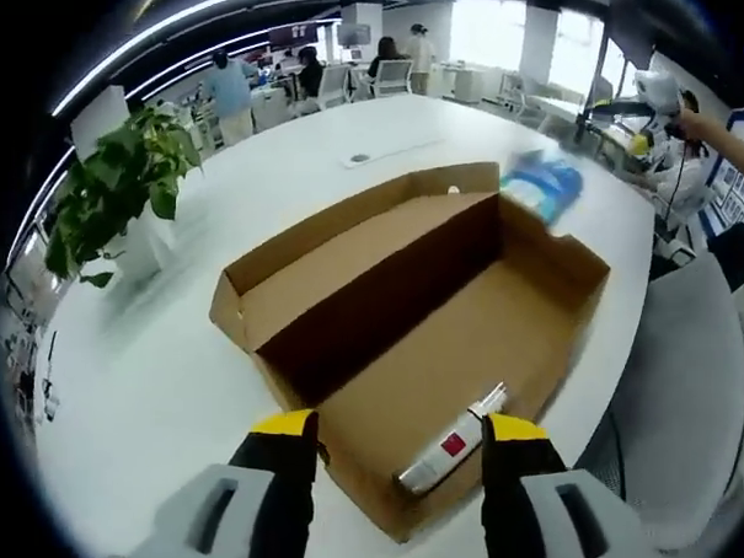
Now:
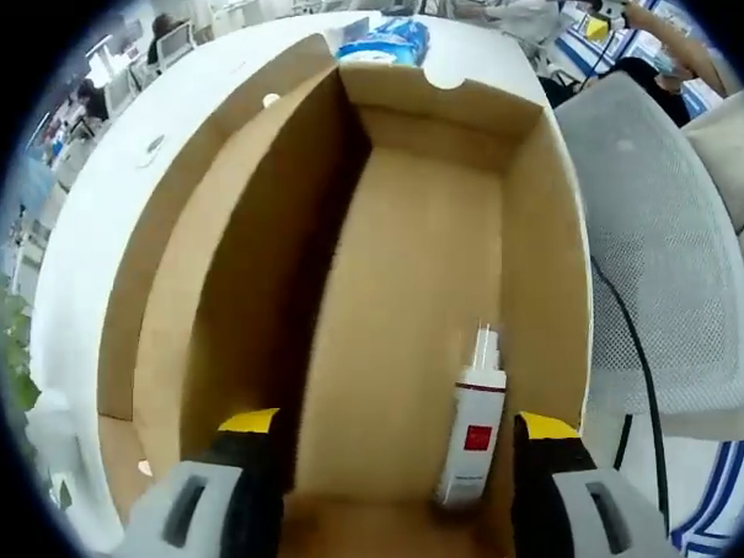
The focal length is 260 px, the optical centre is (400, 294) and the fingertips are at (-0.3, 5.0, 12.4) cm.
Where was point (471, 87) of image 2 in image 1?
[569, 242]
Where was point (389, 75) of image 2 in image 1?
[525, 216]
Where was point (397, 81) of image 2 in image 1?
[529, 222]
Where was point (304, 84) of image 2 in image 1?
[475, 194]
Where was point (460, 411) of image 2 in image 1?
[455, 425]
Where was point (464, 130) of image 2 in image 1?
[557, 269]
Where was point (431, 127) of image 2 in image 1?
[538, 259]
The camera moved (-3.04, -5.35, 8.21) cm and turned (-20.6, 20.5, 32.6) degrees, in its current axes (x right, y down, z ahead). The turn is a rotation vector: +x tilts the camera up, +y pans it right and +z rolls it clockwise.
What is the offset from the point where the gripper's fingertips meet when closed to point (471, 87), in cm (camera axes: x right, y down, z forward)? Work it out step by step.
Same point in image 1: (569, 242)
Lens distortion: too large to triangulate
Depth by eye: about 13.0 cm
Right of the camera: about 4.8 cm
Down from the camera: about -14.1 cm
Offset = (right, down, depth) - fingertips = (4.8, -14.1, 13.0) - (-0.3, 5.0, 12.4) = (5.1, -19.1, 0.6) cm
Between the fingers? no
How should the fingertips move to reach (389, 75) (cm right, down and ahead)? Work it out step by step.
Same point in image 1: (525, 216)
Lens distortion: too large to triangulate
Depth by eye: about 13.0 cm
Right of the camera: about -0.8 cm
Down from the camera: about -14.9 cm
Offset = (right, down, depth) - fingertips = (-0.8, -14.9, 13.0) - (-0.3, 5.0, 12.4) = (-0.5, -19.9, 0.6) cm
Between the fingers? no
